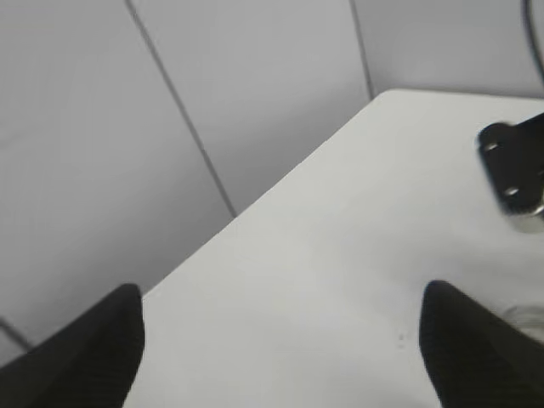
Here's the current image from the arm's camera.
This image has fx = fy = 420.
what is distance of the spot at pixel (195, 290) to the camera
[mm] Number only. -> 480
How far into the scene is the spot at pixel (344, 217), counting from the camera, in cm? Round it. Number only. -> 51
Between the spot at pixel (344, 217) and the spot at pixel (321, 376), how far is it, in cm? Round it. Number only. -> 20
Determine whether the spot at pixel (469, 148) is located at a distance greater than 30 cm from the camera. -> yes
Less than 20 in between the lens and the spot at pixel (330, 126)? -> no
